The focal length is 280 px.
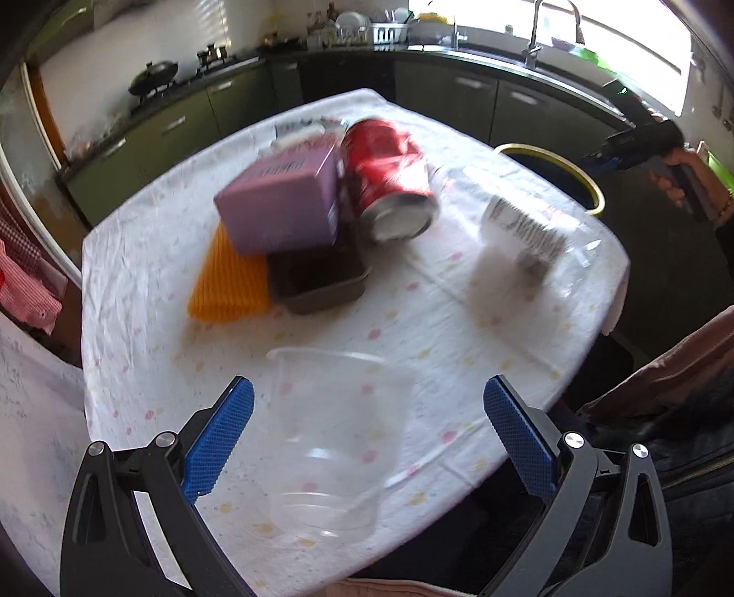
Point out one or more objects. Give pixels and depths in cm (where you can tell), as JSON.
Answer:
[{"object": "red can", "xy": [390, 179], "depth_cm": 18.9}, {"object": "clear plastic cup", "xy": [330, 441]}]

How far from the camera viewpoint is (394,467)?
143mm

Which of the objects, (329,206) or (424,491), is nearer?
(424,491)

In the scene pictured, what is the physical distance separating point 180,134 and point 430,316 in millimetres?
1565

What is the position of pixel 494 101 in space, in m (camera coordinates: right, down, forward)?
(0.408, -0.628, 0.644)

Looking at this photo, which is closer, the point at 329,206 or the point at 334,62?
the point at 329,206

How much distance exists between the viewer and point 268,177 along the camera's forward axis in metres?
0.17

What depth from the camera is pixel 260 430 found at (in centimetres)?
15.9

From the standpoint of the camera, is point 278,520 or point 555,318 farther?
point 555,318

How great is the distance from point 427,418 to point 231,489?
0.13 metres

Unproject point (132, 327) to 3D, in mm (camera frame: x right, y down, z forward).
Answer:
(-227, 24, 207)

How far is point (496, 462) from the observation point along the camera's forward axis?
138 millimetres

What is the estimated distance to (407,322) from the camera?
19.7 centimetres

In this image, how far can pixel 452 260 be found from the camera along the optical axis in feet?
0.74

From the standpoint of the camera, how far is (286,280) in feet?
0.60

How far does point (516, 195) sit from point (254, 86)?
165.0 centimetres

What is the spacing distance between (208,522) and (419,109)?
3.844ft

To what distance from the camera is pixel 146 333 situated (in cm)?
20.3
